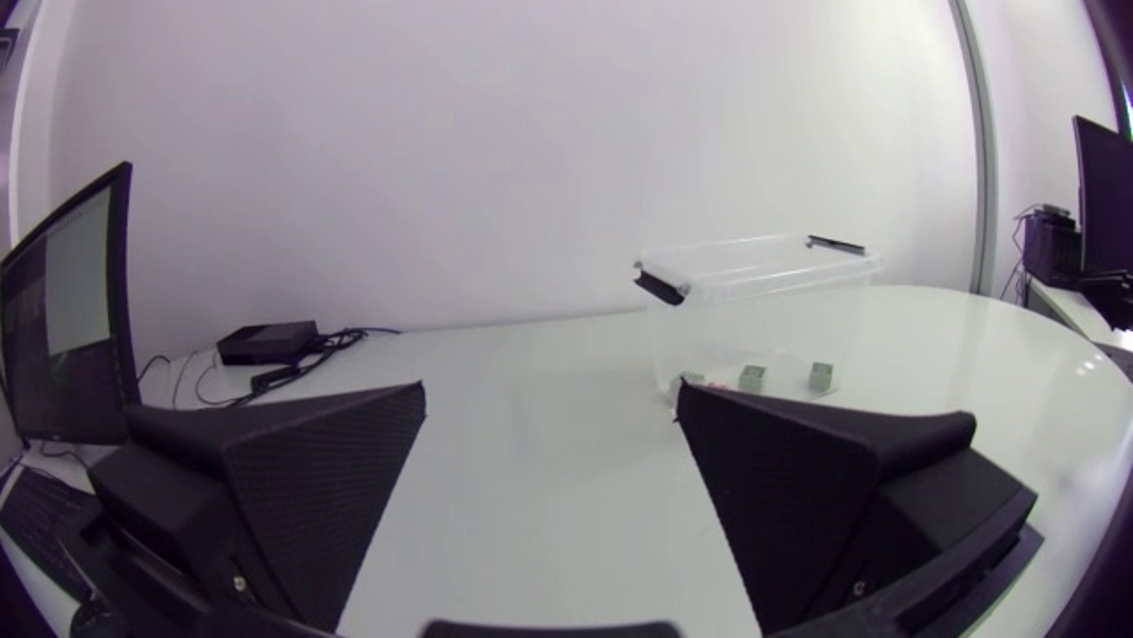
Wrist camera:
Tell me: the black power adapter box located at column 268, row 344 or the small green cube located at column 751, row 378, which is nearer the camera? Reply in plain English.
That would be the small green cube.
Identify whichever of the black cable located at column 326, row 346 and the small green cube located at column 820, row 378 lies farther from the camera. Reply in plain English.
The black cable, it's more distant.
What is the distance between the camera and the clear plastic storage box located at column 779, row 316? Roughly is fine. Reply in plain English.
Looks like 371 millimetres.
